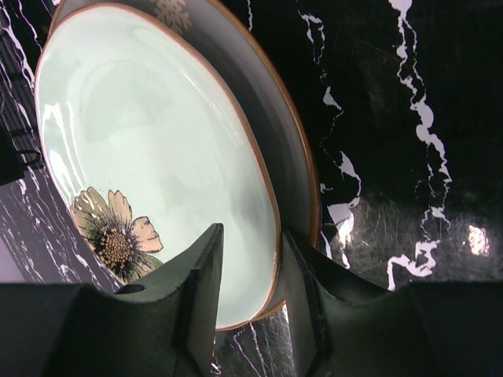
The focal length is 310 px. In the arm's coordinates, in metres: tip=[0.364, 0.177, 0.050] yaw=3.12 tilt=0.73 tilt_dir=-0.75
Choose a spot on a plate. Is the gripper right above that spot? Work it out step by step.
Plate: pixel (152, 155)
Spot straight below the gripper: (252, 230)
Gap right in the picture ≈ -0.077 m
Gap up in the picture ≈ 0.023 m
Picture right, in the arm's axes = (cos(yaw), sin(yaw)) = (cos(3.12), sin(3.12)) = (-1.000, 0.022)
Picture up, in the arm's axes = (-sin(yaw), cos(yaw)) = (-0.022, -1.000)
Move = gap right · picture right + gap up · picture up = -0.077 · (-1.000, 0.022) + 0.023 · (-0.022, -1.000) = (0.076, -0.025) m
Target = tip + move = (0.364, 0.177) + (0.076, -0.025) = (0.440, 0.152) m
Length of the move = √(0.076² + (-0.025)²) = 0.080 m
Lined up (within 0.02 m)? 0.080 ≥ 0.02, so no
